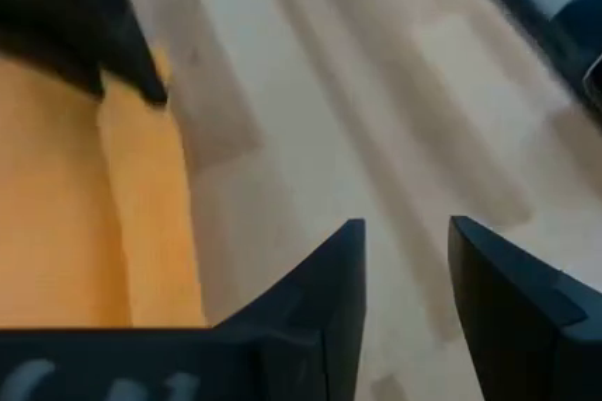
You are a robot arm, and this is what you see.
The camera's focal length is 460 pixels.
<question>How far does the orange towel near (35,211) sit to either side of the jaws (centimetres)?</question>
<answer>12.8 to the left</answer>
